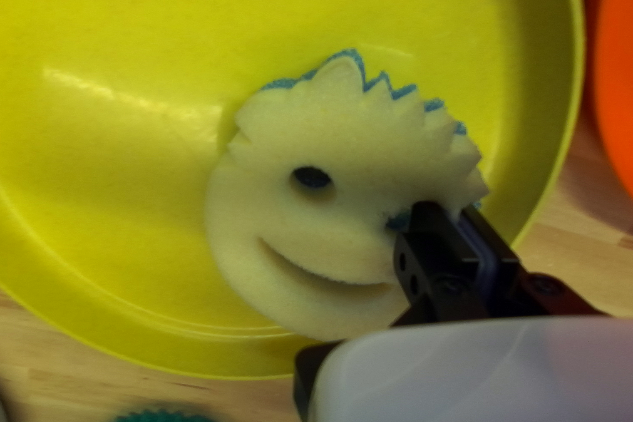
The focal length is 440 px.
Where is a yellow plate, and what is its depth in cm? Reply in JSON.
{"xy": [71, 200], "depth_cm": 20.1}
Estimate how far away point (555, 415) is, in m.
0.06
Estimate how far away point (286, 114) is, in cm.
14.1
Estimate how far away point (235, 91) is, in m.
0.18
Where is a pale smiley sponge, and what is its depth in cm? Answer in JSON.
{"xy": [338, 134], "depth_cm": 14.0}
